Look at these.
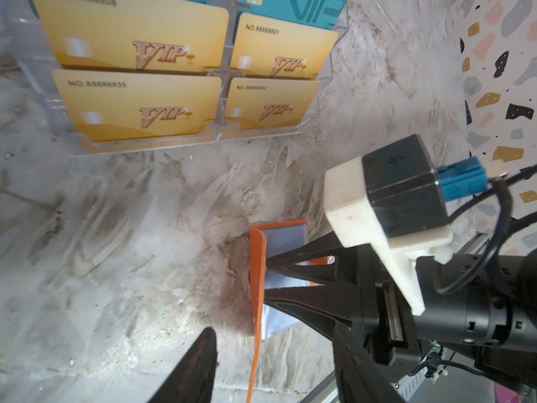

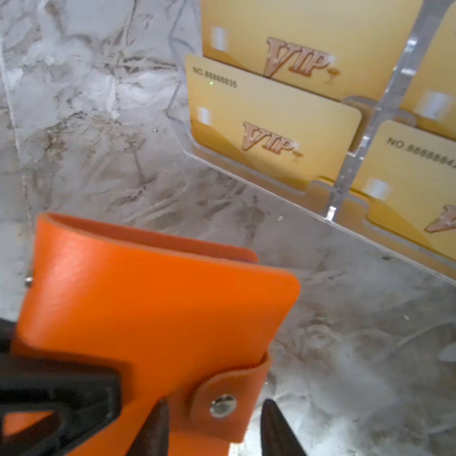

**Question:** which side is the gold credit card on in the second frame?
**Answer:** right

